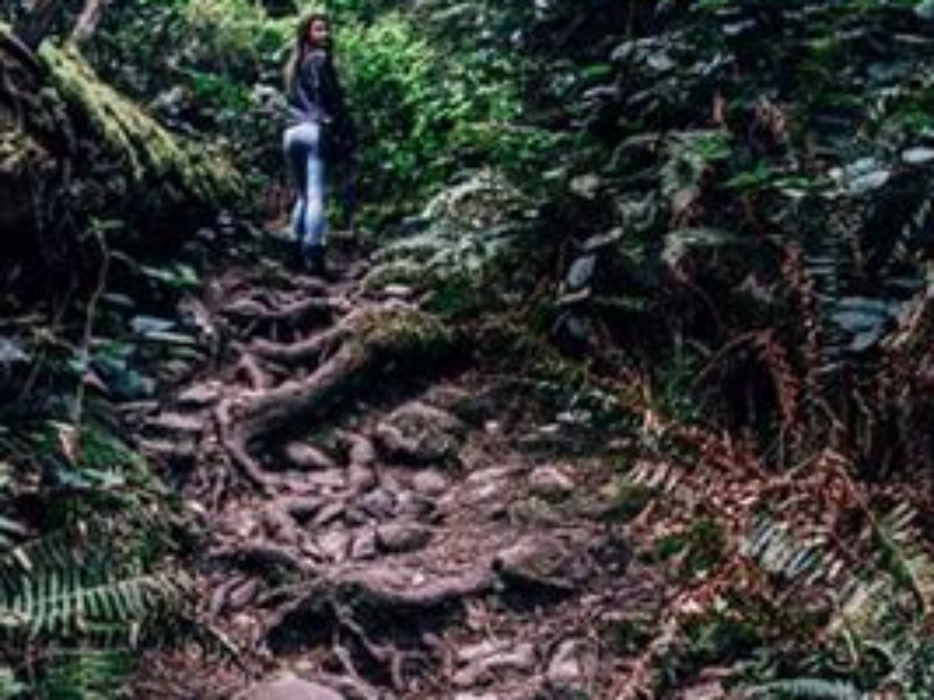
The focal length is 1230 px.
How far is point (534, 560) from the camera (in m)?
4.547
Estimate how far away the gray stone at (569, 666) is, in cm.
399.6
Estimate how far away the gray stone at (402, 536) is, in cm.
503.1
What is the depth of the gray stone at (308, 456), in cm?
583.4
